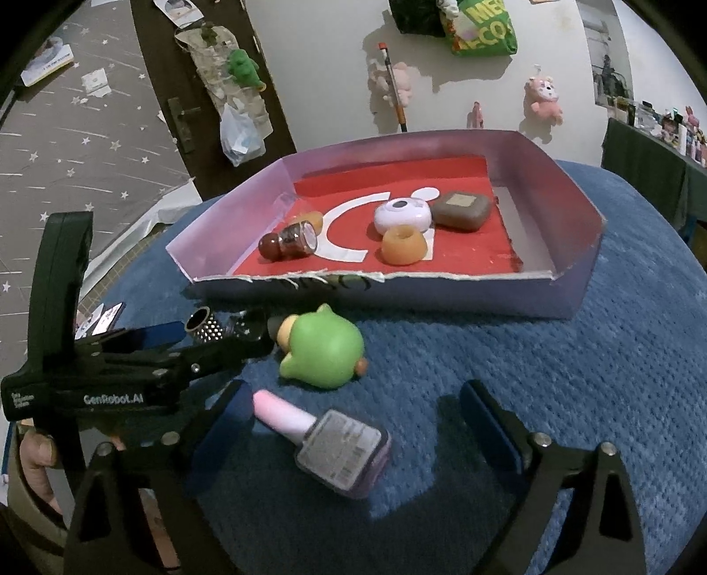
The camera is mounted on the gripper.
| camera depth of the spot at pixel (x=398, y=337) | 6.2 inches |
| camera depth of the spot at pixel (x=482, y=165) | 10.1 inches |
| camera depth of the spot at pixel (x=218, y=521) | 3.8 inches |
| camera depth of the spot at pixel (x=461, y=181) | 10.7 inches |
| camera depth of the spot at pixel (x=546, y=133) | 35.3 inches |
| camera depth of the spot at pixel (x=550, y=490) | 1.6 inches |
